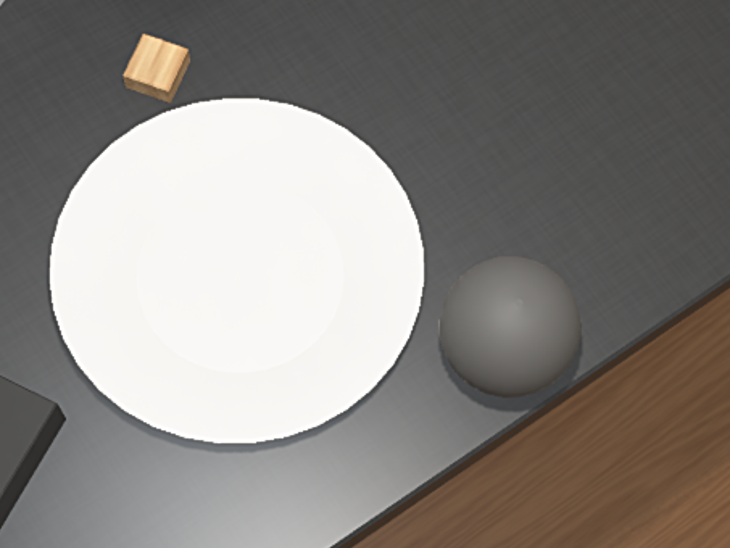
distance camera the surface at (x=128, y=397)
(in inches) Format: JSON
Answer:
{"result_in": 27.4}
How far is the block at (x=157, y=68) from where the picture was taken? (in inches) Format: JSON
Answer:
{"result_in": 30.0}
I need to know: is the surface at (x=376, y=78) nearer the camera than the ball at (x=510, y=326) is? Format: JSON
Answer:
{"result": false}
